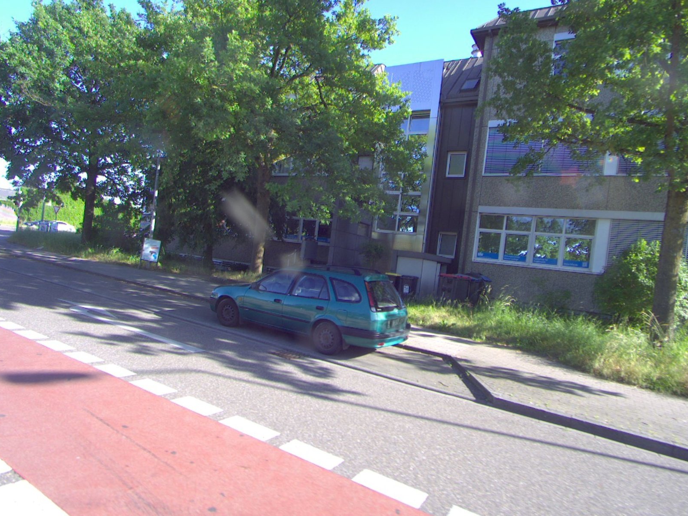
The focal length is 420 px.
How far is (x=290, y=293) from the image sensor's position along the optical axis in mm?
7754

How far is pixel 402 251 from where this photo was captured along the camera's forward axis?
68.9 ft

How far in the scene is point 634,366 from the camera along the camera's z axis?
7.74 m

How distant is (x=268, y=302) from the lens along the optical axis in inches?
314

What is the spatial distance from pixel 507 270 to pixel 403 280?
16.9 feet

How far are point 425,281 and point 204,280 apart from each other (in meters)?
8.69

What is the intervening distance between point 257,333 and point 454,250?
1401cm

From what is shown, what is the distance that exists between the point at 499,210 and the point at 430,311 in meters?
8.54

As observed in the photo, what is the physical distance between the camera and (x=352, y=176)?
10.1 meters

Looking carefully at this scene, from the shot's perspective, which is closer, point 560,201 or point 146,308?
point 146,308

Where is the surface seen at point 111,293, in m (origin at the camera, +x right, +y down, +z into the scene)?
(-6.19, 0.90, 11.24)

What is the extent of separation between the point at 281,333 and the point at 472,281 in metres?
9.44

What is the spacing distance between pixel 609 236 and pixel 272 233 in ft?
48.6

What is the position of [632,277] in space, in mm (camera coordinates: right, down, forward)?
(7573, 492, 11149)

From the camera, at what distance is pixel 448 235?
2077 cm

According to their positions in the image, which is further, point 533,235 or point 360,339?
point 533,235

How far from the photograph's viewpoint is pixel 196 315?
954cm

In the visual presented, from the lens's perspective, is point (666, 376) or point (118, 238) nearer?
point (666, 376)

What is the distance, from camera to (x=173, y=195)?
1879cm

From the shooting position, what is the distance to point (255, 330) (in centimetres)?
860

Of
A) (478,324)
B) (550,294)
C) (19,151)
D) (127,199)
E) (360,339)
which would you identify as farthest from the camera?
(127,199)

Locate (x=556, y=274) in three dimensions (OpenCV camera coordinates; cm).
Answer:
(878, 68, 1754)

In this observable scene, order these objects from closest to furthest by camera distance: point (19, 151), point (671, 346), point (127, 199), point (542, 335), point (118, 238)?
point (671, 346), point (542, 335), point (19, 151), point (118, 238), point (127, 199)
